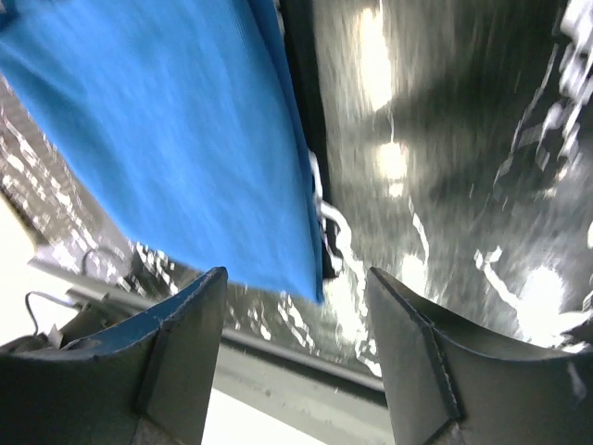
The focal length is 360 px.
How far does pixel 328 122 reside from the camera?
0.17 m

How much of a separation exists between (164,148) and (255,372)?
25.9 centimetres

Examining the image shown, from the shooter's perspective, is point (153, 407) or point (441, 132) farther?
point (441, 132)

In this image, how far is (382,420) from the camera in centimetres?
29.7

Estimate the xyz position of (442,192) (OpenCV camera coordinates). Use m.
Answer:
(0.061, -0.015, 0.155)

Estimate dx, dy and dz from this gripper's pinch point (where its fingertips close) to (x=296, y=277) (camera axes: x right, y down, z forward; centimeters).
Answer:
(0.0, 1.2, 7.4)

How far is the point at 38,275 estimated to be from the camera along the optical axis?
0.69m

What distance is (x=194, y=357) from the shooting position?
102 millimetres

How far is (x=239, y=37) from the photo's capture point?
149 millimetres

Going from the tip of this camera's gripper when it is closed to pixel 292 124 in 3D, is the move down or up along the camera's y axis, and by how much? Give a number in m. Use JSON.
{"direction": "up", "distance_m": 0.066}

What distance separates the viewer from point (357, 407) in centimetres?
30.6

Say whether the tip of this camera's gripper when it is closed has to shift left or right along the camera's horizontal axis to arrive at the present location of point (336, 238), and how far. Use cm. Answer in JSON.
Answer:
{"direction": "right", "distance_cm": 2.2}

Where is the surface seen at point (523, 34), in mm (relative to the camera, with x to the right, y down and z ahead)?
(69, -59, 111)

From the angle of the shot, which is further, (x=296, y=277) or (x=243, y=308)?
(x=243, y=308)

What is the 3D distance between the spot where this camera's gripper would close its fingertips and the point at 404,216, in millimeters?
61

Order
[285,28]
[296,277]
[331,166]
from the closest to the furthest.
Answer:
1. [285,28]
2. [331,166]
3. [296,277]

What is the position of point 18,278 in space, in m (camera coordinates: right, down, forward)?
(-0.573, 0.106, 0.730)

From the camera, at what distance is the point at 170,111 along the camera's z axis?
7.70 inches

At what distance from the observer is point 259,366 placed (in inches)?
14.45

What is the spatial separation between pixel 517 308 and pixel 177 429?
0.15 m

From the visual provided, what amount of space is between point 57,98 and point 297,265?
0.20 m

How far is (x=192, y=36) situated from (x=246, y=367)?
329 mm

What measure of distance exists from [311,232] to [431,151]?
0.08m

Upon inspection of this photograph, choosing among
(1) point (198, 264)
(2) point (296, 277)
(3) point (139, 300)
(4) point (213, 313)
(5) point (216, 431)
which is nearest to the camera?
(4) point (213, 313)

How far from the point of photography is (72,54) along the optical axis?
0.691 ft

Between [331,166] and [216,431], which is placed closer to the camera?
[331,166]

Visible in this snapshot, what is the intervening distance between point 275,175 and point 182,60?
0.07 meters
